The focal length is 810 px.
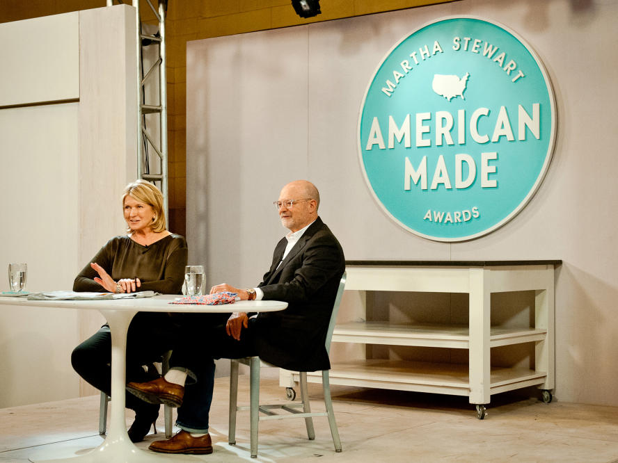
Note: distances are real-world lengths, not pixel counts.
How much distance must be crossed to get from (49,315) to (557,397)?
363 cm

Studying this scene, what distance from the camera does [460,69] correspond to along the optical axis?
533 centimetres

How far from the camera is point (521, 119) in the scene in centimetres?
511

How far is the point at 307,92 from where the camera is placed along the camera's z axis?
6.02 meters

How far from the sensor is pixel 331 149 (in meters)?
5.88

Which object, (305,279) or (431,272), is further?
(431,272)

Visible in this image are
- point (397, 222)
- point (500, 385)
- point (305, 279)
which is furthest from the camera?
point (397, 222)

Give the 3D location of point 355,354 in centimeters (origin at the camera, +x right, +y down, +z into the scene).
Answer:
(33, 87, 575)

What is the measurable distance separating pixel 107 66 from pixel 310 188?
2546mm

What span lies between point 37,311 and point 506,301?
339cm

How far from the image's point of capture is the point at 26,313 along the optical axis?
611cm

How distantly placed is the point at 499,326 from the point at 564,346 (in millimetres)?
438

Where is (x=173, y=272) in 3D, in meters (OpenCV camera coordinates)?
(-0.64, 0.19, 3.83)

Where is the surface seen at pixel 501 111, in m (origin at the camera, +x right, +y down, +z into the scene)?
(1.23, -0.77, 5.18)

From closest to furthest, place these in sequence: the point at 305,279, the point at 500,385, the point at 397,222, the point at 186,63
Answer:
the point at 305,279
the point at 500,385
the point at 397,222
the point at 186,63

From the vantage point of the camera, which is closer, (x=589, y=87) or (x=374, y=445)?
(x=374, y=445)

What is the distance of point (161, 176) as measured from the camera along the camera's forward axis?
5828 mm

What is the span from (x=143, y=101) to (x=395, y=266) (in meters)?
2.38

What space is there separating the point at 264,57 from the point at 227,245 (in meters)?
1.48

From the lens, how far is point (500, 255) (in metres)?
5.20

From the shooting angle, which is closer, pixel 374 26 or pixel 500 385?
pixel 500 385

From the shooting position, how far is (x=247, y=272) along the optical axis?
6236 mm

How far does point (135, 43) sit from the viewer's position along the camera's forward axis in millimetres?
5707
